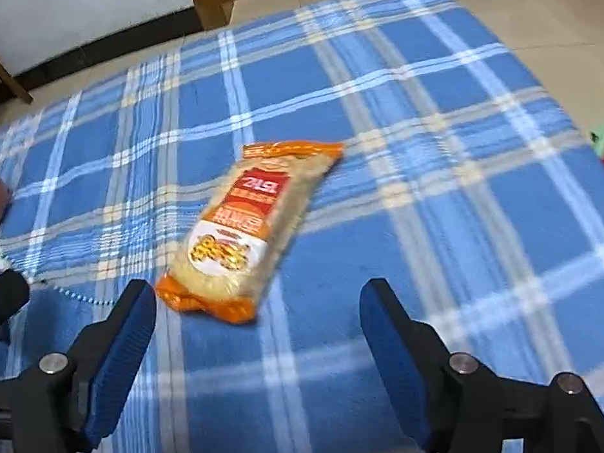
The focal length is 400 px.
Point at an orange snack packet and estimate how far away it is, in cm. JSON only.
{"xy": [252, 227], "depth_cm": 16.5}
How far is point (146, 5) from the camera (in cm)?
148.0
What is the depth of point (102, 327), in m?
0.091
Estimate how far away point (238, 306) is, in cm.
15.1
